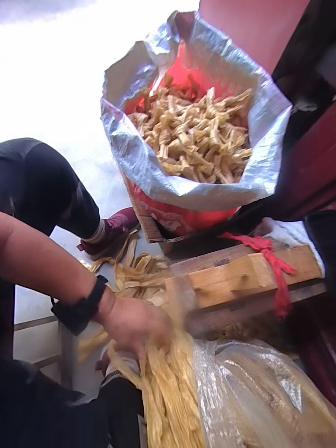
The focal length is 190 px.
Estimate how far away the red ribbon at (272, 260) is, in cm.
35.7
